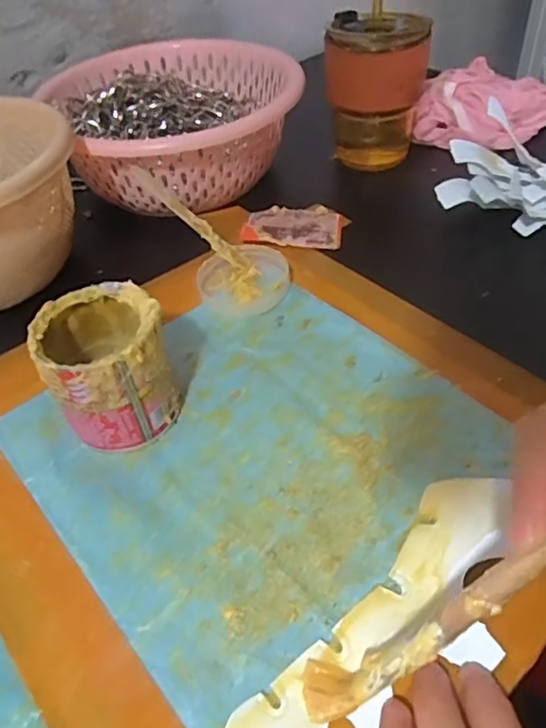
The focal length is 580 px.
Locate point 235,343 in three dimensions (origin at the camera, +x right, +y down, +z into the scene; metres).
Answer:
(-0.025, -0.013, 0.382)

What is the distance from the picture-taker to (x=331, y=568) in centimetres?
27.3

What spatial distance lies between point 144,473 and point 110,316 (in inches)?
3.72

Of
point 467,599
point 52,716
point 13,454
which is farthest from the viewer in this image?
point 13,454

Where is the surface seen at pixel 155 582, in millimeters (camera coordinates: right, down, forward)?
(-56, 103, 273)

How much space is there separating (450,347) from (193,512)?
191mm

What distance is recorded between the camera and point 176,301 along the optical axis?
41.5 cm

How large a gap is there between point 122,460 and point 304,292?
0.173 metres

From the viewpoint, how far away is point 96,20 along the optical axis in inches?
21.79

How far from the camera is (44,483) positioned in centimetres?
31.7

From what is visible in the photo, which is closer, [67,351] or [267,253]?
[67,351]

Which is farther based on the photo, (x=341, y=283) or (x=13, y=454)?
(x=341, y=283)

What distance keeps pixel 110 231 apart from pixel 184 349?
0.582 feet

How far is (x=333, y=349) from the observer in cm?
37.6

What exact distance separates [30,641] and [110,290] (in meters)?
0.177

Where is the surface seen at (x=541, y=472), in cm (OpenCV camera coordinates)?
(9.2, 3.7, 19.8)

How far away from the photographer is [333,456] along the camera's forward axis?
0.316 meters

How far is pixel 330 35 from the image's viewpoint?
1.504 feet

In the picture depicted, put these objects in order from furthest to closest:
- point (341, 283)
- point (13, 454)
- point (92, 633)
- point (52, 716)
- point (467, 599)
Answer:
point (341, 283) > point (13, 454) > point (92, 633) > point (52, 716) > point (467, 599)

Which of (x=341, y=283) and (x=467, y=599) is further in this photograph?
(x=341, y=283)

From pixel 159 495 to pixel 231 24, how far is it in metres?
0.557

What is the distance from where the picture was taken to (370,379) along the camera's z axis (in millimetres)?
355

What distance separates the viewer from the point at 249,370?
0.364m
